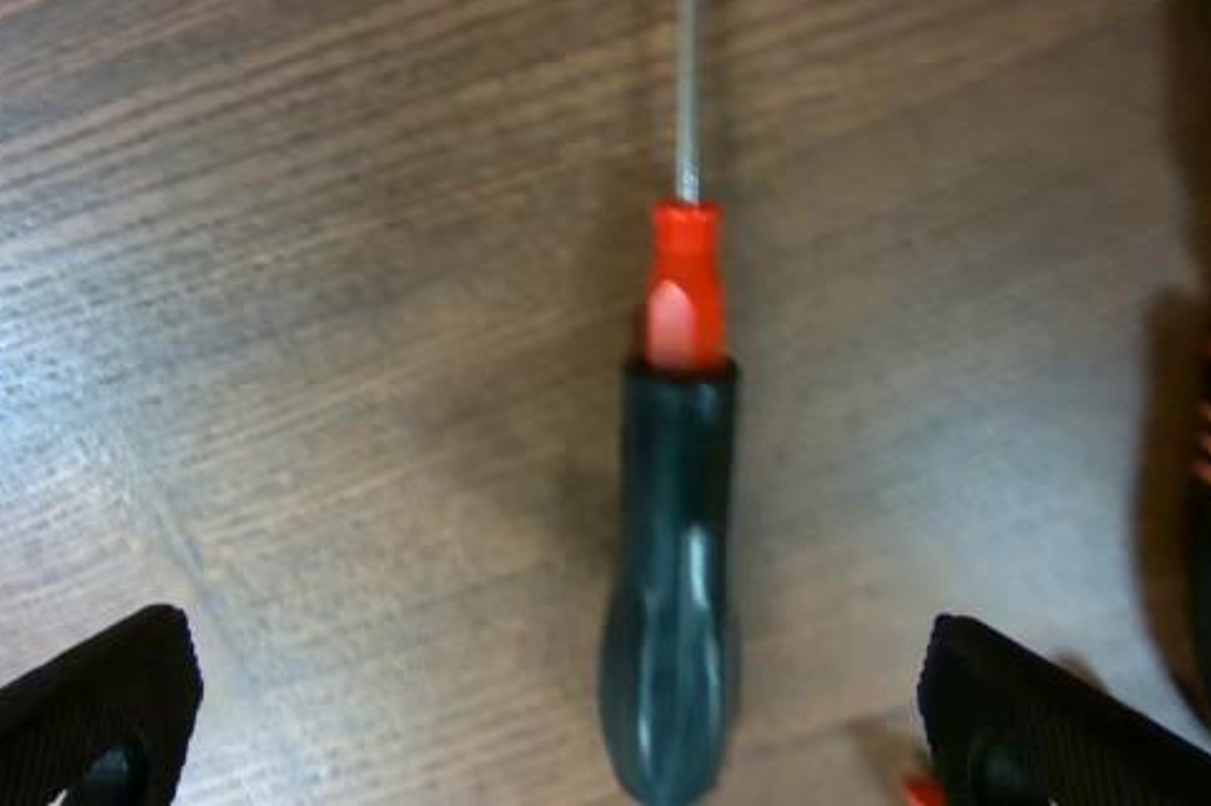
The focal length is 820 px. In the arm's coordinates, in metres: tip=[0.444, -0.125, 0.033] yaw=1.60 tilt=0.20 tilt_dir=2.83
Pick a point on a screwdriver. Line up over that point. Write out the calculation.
Screwdriver: at (669, 656)
Where the gripper would land: (541, 495)
Offset right in the picture ≈ 0.019 m
Offset up in the picture ≈ -0.020 m
Picture right, in the arm's axes = (cos(yaw), sin(yaw)) = (cos(1.60), sin(1.60)) = (-0.029, 1.000)
Picture up, in the arm's axes = (-sin(yaw), cos(yaw)) = (-1.000, -0.029)
Move = offset right · picture right + offset up · picture up = 0.019 · (-0.029, 1.000) + (-0.020) · (-1.000, -0.029) = (0.019, 0.020) m
Goal = tip + move = (0.444, -0.125) + (0.019, 0.020) = (0.463, -0.105) m
Distance to move = √(0.019² + 0.020²) = 0.028 m
Lined up before the move (within 0.02 m)? 0.028 ≥ 0.02, so no
